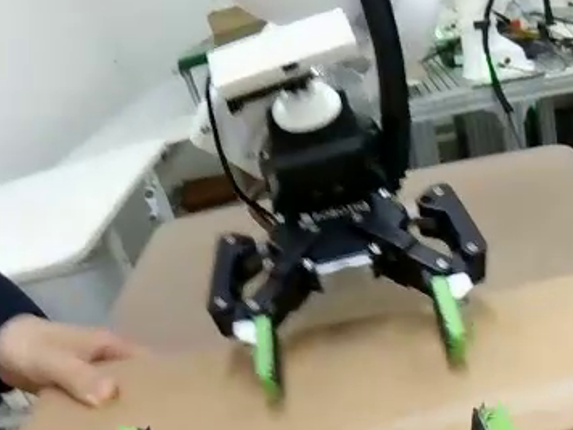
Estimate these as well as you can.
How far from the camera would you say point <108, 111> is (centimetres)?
244.3 cm.
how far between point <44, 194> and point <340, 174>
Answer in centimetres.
102.0 cm.
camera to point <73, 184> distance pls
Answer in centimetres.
116.4 cm.
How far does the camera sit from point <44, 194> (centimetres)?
117.9 cm.
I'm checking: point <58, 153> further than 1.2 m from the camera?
Yes.
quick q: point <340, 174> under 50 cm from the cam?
Yes.
